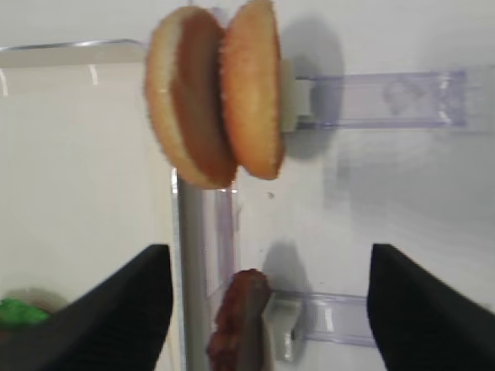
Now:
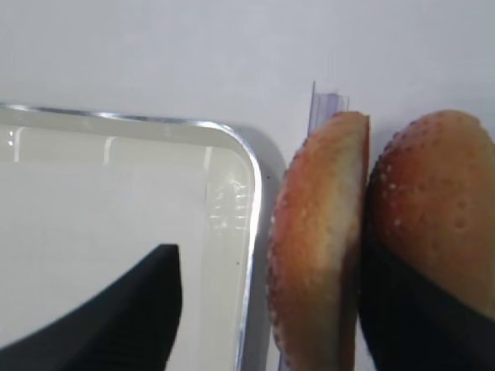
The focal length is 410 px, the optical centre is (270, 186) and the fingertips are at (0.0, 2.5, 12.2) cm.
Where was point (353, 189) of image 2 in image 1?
[172, 42]
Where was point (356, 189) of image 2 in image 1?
[174, 42]
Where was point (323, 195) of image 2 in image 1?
[158, 49]
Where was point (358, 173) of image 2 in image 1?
[178, 35]
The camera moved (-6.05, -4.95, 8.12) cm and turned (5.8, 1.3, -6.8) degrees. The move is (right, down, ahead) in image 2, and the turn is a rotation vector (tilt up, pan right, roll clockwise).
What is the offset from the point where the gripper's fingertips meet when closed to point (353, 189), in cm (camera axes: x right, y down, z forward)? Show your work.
In image 1: (172, 42)
Lens distortion: small
Corrected for the turn = (172, 42) rotated by (-5.8, -1.3, 6.8) degrees = (180, 76)
Disparity in x = 180 - 353 = -173 px
Pixels from centre = 180 - 270 = -90 px
Depth = (focal length * move right - pixels from centre * move ahead) / disparity = (410 * (-6.05) - (-90) * 8.12) / (-173) = (-2480.5 - (-730.8)) / (-173) = -1749.7 / (-173) = 10.1 cm
Right of the camera = (x - centre x) * depth / focal length = (353 - 270) * 10.1 / 410 = 2.0 cm
Down from the camera = (y - centre y) * depth / focal length = (189 - 186) * 10.1 / 410 = 0.1 cm
Offset = (right, down, depth) - fingertips = (2.0, 0.1, 10.1) - (0.0, 2.5, 12.2) = (2.0, -2.4, -2.1) cm
Would the fingertips close on that exact spot? no
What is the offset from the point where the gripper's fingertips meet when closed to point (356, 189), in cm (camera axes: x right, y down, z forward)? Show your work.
In image 1: (174, 42)
Lens distortion: small
Corrected for the turn = (174, 42) rotated by (-5.8, -1.3, 6.8) degrees = (182, 76)
Disparity in x = 182 - 356 = -174 px
Pixels from centre = 182 - 270 = -88 px
Depth = (focal length * move right - pixels from centre * move ahead) / disparity = (410 * (-6.05) - (-88) * 8.12) / (-174) = (-2480.5 - (-714.56)) / (-174) = -1765.94 / (-174) = 10.1 cm
Right of the camera = (x - centre x) * depth / focal length = (356 - 270) * 10.1 / 410 = 2.1 cm
Down from the camera = (y - centre y) * depth / focal length = (189 - 186) * 10.1 / 410 = 0.1 cm
Offset = (right, down, depth) - fingertips = (2.1, 0.1, 10.1) - (0.0, 2.5, 12.2) = (2.1, -2.4, -2.1) cm
Would the fingertips close on that exact spot? no
